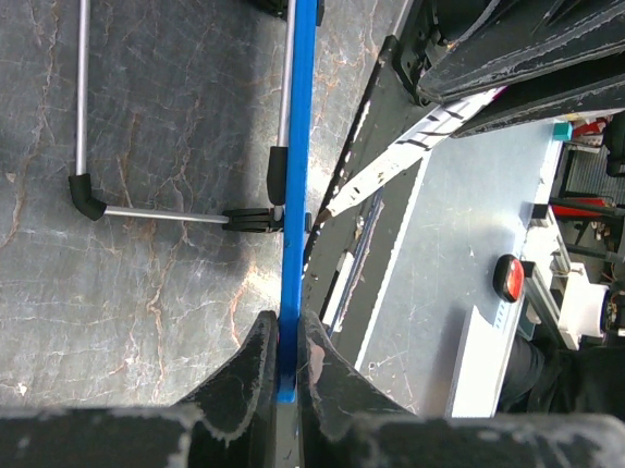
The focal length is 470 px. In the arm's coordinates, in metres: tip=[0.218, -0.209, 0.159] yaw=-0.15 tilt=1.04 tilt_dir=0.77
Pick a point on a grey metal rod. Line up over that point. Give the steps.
Grey metal rod: pixel (114, 211)
Spot straight below the gripper: (87, 274)
Error right in the image ≈ 0.016 m
Error up in the image ≈ 0.034 m
Image right, in the arm's axes = (cos(yaw), sin(yaw)) = (cos(-0.15), sin(-0.15)) = (0.989, -0.149)
Image up, in the arm's axes = (-sin(yaw), cos(yaw)) = (0.149, 0.989)
Move = error right × image right + error up × image up = 0.016 × (0.989, -0.149) + 0.034 × (0.149, 0.989) = (0.021, 0.031) m
Target = tip + move = (0.218, -0.209) + (0.021, 0.031) = (0.239, -0.178) m
Distance to move = √(0.021² + 0.031²) = 0.037 m
Lined up before moving (within 0.02 m)? 0.037 ≥ 0.02, so no
